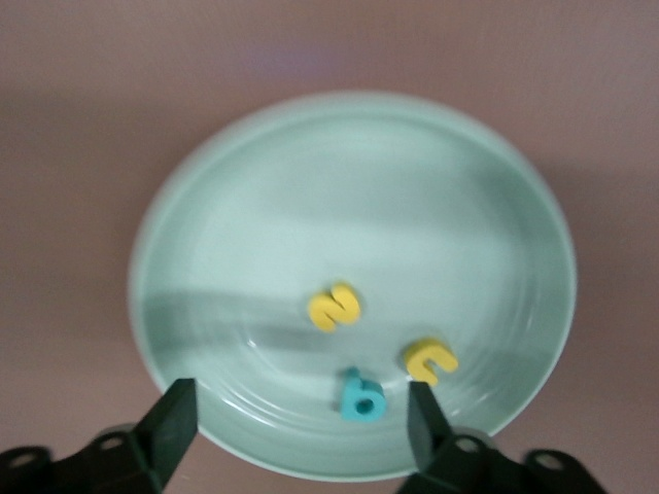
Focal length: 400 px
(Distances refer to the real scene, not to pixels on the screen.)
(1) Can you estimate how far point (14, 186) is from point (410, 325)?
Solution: 0.203 meters
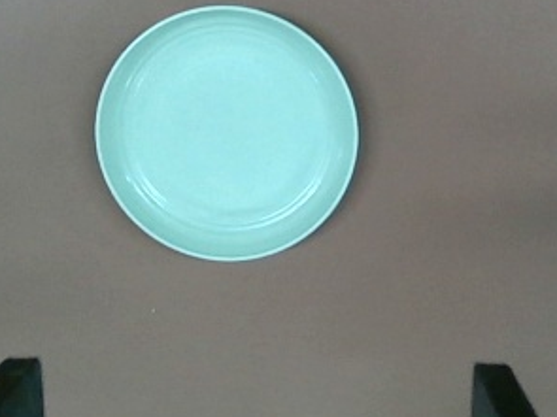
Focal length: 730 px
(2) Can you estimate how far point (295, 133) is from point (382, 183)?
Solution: 0.082 meters
